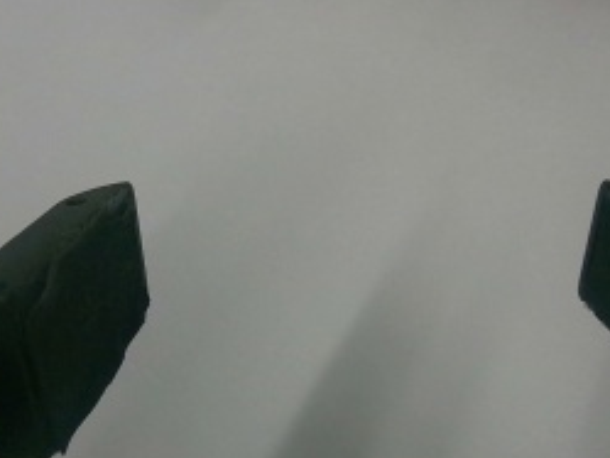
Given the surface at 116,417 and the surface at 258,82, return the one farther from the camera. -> The surface at 258,82.
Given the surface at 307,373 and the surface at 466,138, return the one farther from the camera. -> The surface at 466,138.
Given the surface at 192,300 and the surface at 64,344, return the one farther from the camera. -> The surface at 192,300.
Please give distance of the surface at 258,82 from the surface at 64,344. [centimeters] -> 17 centimeters.
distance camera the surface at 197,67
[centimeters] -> 23 centimeters.
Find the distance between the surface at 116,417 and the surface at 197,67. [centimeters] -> 14 centimeters.
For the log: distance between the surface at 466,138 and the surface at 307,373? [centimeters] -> 12 centimeters.
